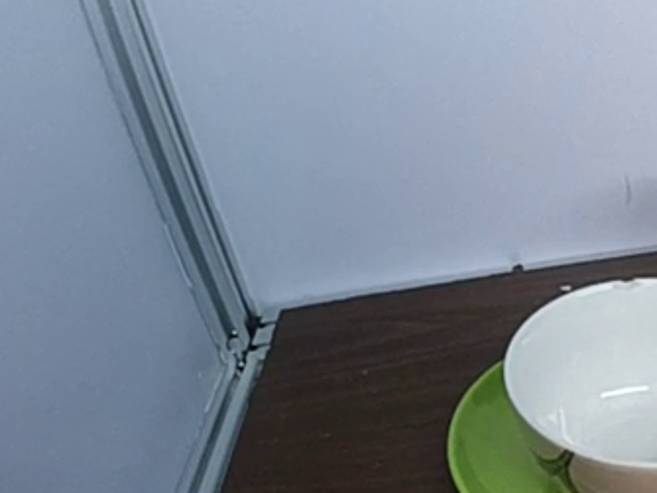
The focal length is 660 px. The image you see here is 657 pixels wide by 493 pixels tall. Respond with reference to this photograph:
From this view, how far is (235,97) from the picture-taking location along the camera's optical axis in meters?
0.465

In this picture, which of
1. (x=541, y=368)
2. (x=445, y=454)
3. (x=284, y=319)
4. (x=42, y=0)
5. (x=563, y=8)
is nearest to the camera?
(x=541, y=368)

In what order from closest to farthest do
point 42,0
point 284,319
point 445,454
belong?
point 445,454, point 42,0, point 284,319

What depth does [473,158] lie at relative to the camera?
45.8cm

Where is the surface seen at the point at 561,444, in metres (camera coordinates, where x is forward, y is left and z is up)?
(0.204, -0.078, -0.065)

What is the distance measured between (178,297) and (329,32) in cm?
21.1

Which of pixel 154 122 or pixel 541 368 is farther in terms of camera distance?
pixel 154 122

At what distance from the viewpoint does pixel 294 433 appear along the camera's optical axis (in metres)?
0.359

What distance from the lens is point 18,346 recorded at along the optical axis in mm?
286

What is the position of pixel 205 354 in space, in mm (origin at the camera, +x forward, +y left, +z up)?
(482, 92, -79)

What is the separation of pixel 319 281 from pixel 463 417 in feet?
0.763

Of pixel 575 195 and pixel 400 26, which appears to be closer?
pixel 400 26

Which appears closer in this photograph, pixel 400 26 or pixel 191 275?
pixel 400 26

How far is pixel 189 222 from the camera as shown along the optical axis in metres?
0.481

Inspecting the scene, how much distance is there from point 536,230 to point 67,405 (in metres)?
0.340

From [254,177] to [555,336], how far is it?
0.919ft

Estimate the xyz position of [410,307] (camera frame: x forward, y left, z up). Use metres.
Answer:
(0.447, -0.056, -0.041)

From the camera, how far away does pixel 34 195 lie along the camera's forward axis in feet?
1.066

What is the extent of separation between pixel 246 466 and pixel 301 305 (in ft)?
0.642

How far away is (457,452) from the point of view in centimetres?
28.3

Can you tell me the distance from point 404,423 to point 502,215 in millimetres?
197

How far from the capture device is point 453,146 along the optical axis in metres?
0.457

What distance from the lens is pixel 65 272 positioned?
33.8cm
